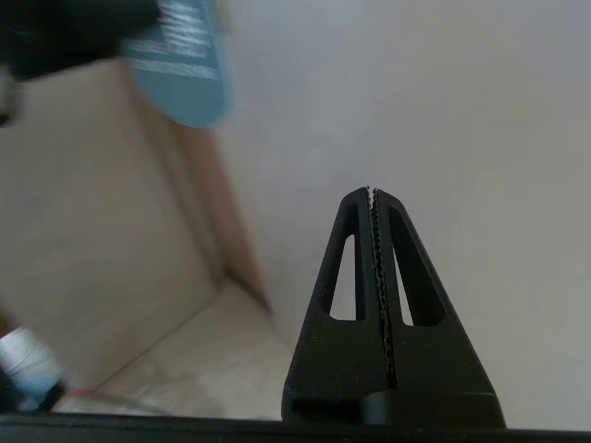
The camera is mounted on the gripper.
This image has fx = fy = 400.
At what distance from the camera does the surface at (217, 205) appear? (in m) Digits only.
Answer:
1.010
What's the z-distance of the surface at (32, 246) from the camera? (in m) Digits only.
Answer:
0.754
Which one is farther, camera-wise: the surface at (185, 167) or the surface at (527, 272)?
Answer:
surface at (185, 167)
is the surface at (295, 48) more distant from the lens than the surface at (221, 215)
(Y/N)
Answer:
N
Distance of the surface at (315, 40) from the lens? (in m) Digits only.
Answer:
0.357
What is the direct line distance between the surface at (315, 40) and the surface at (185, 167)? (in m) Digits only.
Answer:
0.631
